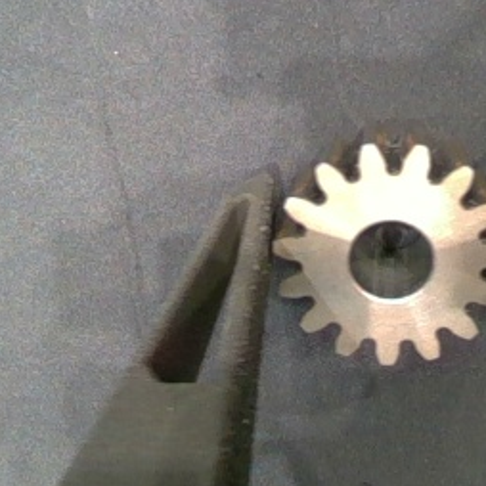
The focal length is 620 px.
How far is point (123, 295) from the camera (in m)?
0.147
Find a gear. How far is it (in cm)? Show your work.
Position in the image: (391, 255)
Endpoints: (370, 339), (419, 145)
Apparent size = sqrt((419 - 370)**2 + (339 - 145)**2) = 200 px
Real size ~ 3.6 cm
Depth = focal length * real size / apparent size = 620 * 3.6 / 200 = 11.2 cm
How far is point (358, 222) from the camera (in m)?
0.109
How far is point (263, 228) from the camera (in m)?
0.102
